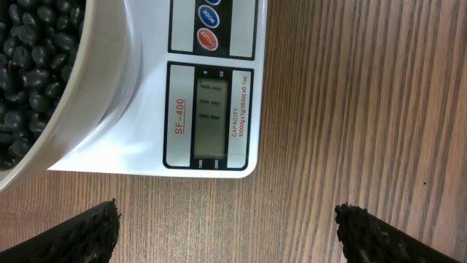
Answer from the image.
Robot self-check: advance 1.1 inches in gripper direction; still short of the scale near (184, 134)? yes
In order to align with the scale near (184, 134), should the arm translate left or right? Tell me briefly. The scale near (184, 134)? left.
What's the horizontal offset of the white bowl near (98, 72) from the tool tip in this view? Tell me briefly. Roughly 1.8 inches to the left.
